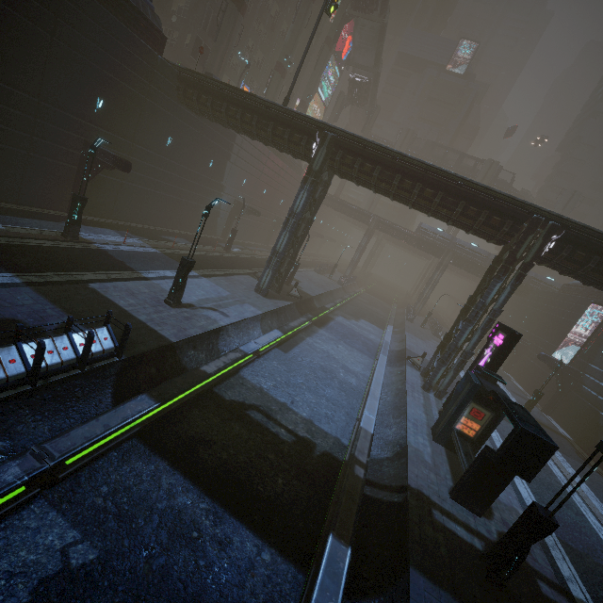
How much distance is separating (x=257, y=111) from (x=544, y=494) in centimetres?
2699

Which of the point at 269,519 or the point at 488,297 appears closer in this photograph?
the point at 269,519

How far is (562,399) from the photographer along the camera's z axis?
27.7 metres

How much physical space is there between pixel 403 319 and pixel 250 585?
132 ft

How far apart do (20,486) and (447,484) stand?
41.8 ft

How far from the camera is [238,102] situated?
20859 millimetres

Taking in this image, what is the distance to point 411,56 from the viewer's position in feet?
235

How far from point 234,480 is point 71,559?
3.94 m

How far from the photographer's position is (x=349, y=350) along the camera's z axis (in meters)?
23.7

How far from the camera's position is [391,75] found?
74.9 m

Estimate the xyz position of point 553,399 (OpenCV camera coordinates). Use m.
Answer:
(23.52, 9.19, 28.14)

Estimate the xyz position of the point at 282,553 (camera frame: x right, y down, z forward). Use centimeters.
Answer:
(-49, 634, 758)

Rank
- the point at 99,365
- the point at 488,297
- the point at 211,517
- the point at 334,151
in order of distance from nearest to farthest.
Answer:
the point at 211,517 → the point at 99,365 → the point at 488,297 → the point at 334,151

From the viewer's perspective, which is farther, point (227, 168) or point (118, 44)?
point (227, 168)

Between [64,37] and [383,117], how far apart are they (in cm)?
7610

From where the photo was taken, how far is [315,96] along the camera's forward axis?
59625 millimetres

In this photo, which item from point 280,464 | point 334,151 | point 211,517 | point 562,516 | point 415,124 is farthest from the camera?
point 415,124

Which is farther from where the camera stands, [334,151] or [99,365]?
[334,151]

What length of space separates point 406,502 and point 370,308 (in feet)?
118

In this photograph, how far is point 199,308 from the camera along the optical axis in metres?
15.8

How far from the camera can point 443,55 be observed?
69.4 m

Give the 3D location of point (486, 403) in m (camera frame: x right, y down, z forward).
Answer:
(8.09, 4.47, 13.17)

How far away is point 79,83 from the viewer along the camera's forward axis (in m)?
17.6
